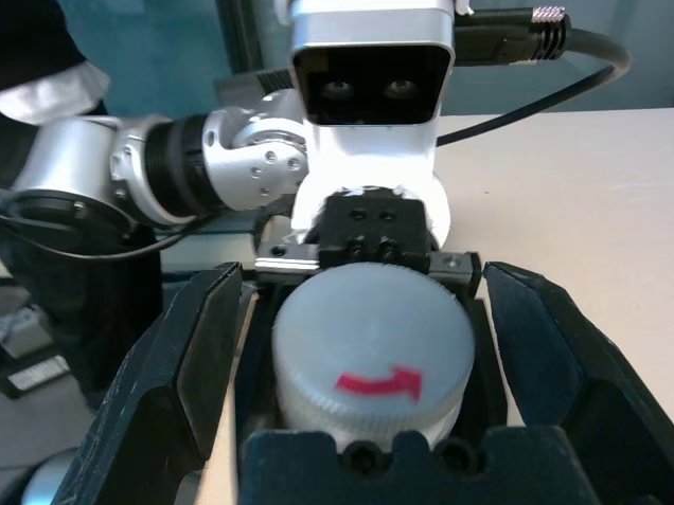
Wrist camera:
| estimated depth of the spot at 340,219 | 14.7 cm |
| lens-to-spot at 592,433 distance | 7.8 cm |
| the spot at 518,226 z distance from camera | 40.4 cm |
